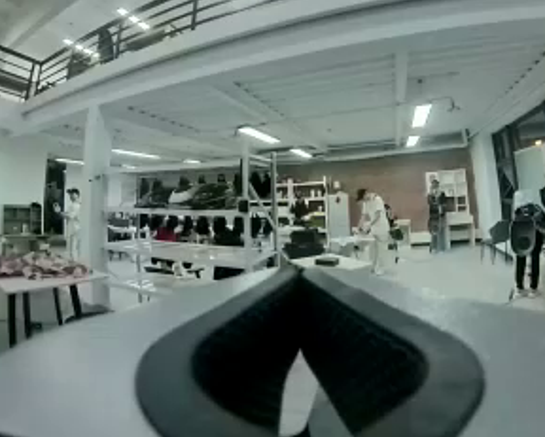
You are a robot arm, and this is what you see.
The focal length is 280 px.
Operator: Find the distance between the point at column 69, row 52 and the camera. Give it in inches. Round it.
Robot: Somewhere near 160 inches.
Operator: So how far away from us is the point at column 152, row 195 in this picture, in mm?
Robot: 2967 millimeters from the camera.
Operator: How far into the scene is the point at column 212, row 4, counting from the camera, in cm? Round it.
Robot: Somewhere near 249 centimeters.
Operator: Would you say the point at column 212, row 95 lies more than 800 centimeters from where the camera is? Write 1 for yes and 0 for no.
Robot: 0
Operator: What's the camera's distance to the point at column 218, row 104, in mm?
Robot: 3971 millimeters from the camera.
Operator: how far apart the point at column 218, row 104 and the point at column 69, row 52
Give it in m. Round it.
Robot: Just about 3.22 meters.
